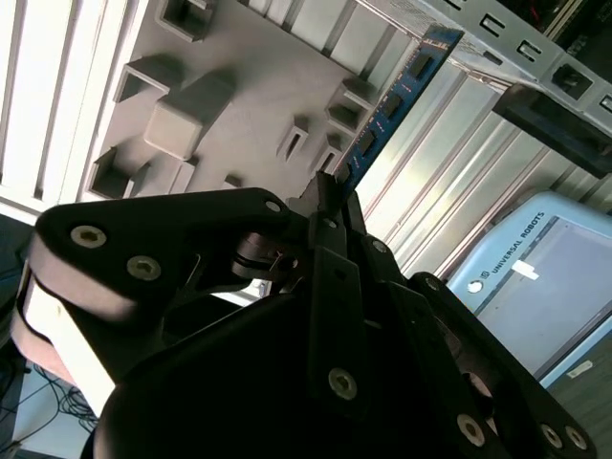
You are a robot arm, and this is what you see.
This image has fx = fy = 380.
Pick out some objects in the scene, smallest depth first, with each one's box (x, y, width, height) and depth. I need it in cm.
black plastic part: [409, 53, 24, 26], 13.8 cm
black plastic part: [382, 93, 21, 26], 14.4 cm
black plastic part: [359, 130, 17, 25], 15.2 cm
black plastic part: [493, 84, 119, 95], 21.1 cm
light blue tablet: [448, 191, 164, 196], 42.1 cm

